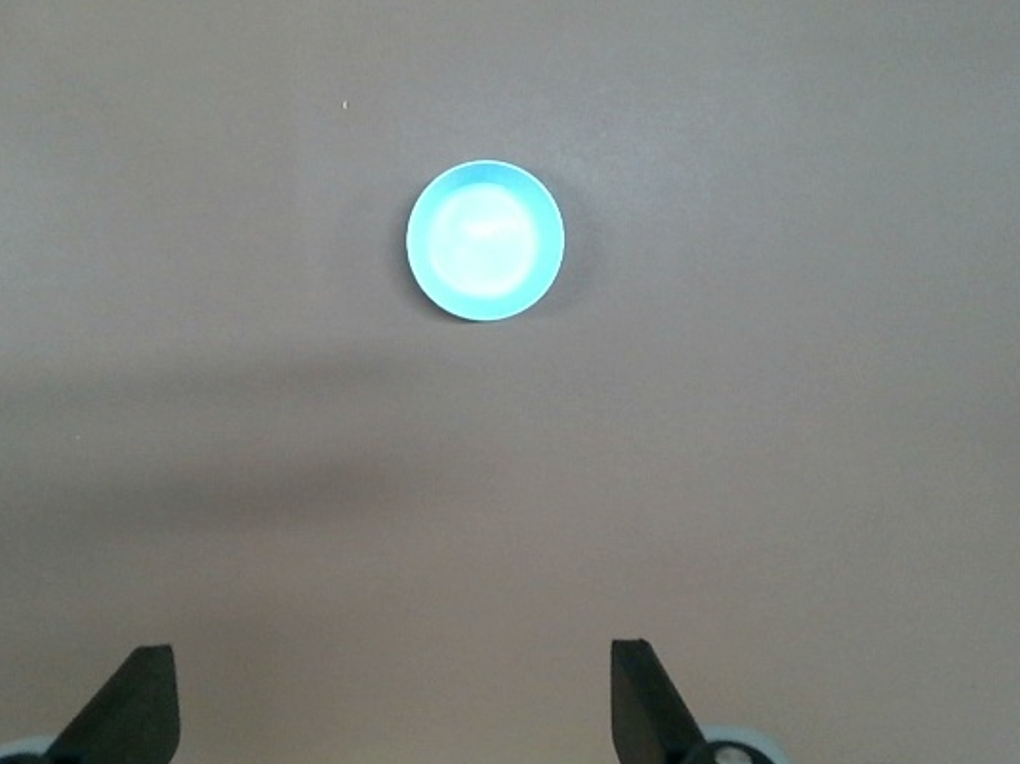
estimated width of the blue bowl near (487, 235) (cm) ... 12.3
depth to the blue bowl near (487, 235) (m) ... 0.592
